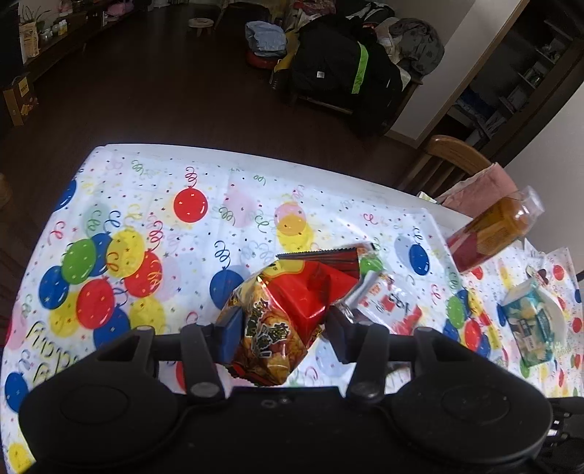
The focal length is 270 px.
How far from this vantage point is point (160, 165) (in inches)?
12.27

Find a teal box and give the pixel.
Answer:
(533, 323)

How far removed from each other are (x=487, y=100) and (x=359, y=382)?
3968 millimetres

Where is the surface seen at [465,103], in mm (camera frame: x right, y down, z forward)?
(2196, -1786, 2453)

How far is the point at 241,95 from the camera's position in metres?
1.609

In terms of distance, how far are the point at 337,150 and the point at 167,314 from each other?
157.9 centimetres

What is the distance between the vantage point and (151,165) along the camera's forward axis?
30.8 cm

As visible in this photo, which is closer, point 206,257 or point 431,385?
point 431,385

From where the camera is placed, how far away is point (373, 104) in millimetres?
1484

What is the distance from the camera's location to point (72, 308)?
20.2cm

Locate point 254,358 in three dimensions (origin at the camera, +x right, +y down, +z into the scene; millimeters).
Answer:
(-16, 57, 132)

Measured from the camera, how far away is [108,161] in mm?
289

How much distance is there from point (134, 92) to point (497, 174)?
1986 mm

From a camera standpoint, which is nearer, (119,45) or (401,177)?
(401,177)

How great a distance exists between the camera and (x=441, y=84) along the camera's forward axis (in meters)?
1.471

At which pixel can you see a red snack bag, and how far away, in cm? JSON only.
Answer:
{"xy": [288, 314], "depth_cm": 14.0}

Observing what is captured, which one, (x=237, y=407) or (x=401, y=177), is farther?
(x=401, y=177)

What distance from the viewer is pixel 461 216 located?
470 mm

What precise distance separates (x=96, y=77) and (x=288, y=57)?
1.443 meters
